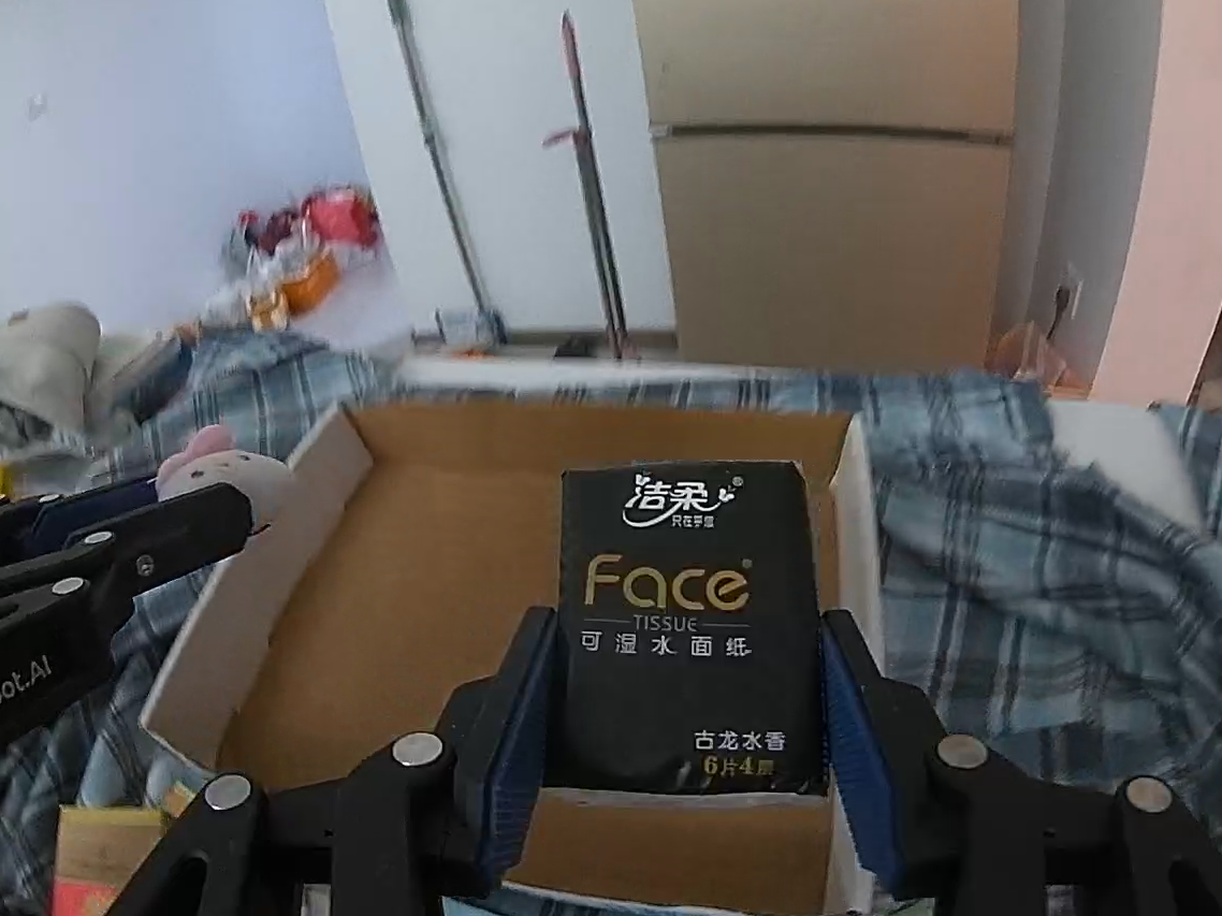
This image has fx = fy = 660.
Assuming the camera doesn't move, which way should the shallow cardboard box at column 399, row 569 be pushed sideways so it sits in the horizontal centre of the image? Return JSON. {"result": "right"}
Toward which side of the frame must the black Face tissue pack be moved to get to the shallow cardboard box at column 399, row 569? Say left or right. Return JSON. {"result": "left"}
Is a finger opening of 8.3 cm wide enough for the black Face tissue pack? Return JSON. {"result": true}
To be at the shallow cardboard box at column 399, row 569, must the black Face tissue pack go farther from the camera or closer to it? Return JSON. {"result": "farther"}
